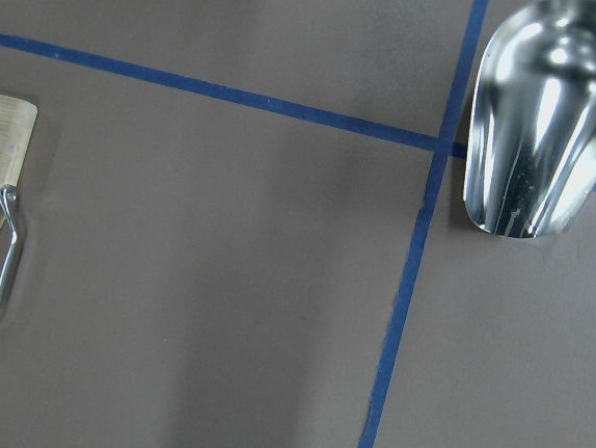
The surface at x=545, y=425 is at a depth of 0.310 meters.
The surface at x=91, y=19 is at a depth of 0.357 meters.
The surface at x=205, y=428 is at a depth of 0.330 meters.
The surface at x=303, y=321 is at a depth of 0.329 meters.
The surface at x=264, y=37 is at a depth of 0.344 meters.
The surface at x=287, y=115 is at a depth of 0.339 meters.
